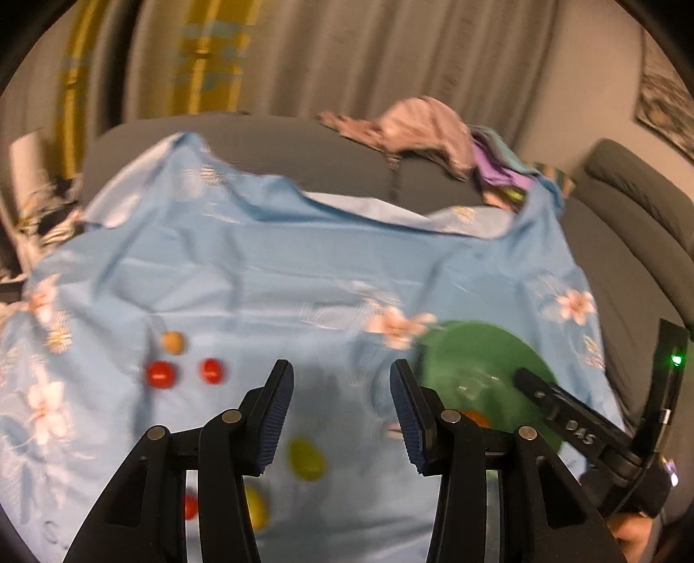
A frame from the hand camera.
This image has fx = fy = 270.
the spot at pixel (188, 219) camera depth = 0.42 metres
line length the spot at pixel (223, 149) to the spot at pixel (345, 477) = 0.55 metres
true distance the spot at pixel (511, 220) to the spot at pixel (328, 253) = 0.48 metres
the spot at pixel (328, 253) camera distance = 0.47 metres
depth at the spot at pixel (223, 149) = 0.42 metres
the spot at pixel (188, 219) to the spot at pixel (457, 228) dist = 0.58 metres
